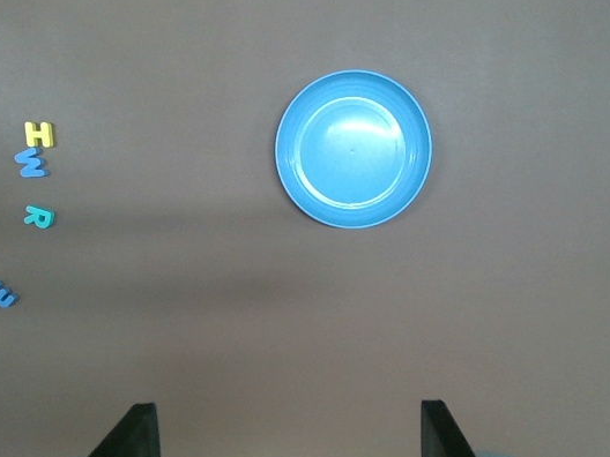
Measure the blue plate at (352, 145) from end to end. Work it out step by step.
Actual size ≈ 19.7 cm
Edge pixels: (353, 70), (353, 227)
Size in the image = 227 − 70 = 157 px
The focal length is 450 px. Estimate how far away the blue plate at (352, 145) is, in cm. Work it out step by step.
Distance from the camera = focal length × actual size / size in the image = 450 × 19.7 / 157 = 56.5 cm
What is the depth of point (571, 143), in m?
0.586
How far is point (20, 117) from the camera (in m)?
0.579
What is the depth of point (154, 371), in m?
0.654
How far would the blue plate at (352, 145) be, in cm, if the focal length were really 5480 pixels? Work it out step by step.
Distance from the camera = focal length × actual size / size in the image = 5480 × 19.7 / 157 = 687.6 cm
